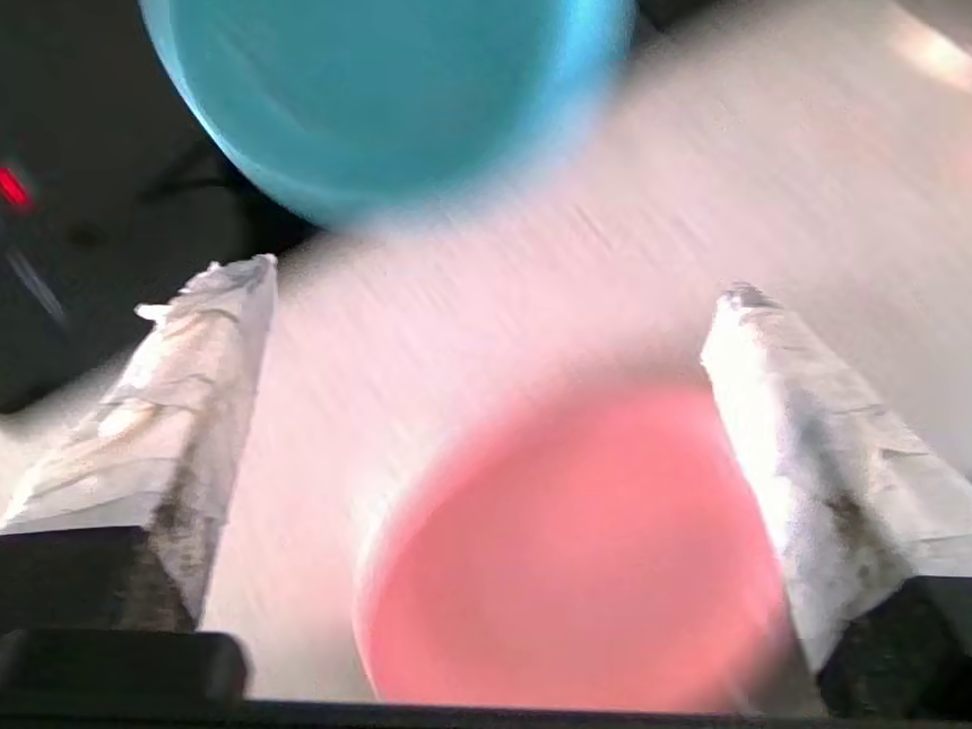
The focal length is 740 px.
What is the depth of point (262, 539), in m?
0.308
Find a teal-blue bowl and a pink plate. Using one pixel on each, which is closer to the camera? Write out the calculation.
Teal-blue bowl: pixel (376, 51), depth ≈ 23.9 cm
Pink plate: pixel (569, 548), depth ≈ 34.1 cm
Depths: 23.9 < 34.1
Closer: teal-blue bowl
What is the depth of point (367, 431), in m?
0.297
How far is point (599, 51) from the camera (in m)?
0.259
